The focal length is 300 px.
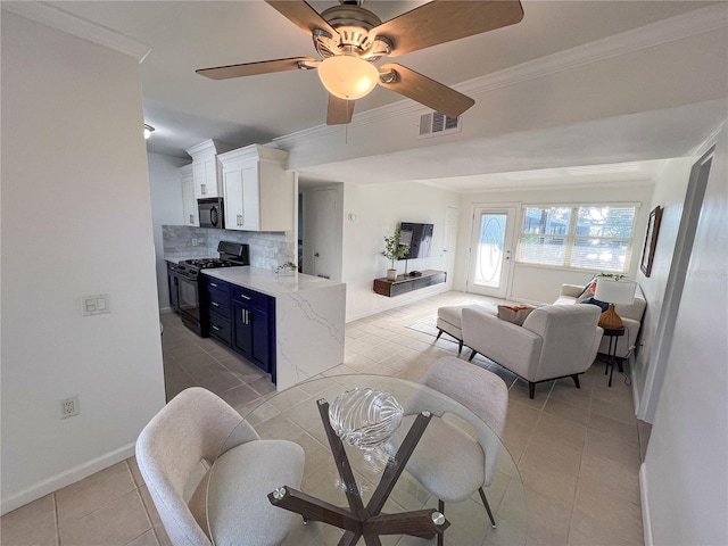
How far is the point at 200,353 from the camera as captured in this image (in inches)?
133

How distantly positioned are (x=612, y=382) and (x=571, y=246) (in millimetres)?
3418

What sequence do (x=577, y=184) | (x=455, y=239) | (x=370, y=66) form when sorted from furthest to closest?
(x=455, y=239) > (x=577, y=184) > (x=370, y=66)

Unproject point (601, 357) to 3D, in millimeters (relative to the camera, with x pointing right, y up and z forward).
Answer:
(2918, -1043, 3637)

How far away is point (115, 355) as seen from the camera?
1.82 metres

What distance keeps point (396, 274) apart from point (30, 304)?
428 centimetres

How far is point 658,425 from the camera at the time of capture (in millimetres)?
1714

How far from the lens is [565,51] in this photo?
5.10 ft

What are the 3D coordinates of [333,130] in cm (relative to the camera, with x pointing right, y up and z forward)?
(-28, 134, 277)

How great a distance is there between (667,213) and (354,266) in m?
3.70

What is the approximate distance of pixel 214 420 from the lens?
134 cm

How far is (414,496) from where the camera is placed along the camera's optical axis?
4.54 feet

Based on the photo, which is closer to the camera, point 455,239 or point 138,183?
point 138,183

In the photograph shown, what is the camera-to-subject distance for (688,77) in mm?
1346

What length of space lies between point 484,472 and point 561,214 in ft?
19.2

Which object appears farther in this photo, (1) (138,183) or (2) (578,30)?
(1) (138,183)

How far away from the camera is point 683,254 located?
226 centimetres

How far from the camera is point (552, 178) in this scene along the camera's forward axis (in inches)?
195

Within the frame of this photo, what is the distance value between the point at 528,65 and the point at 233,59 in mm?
1731

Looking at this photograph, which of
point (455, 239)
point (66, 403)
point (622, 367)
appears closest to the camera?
point (66, 403)

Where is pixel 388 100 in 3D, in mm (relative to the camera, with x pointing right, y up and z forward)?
(183, 1293, 2217)

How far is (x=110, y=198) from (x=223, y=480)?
1.63 metres
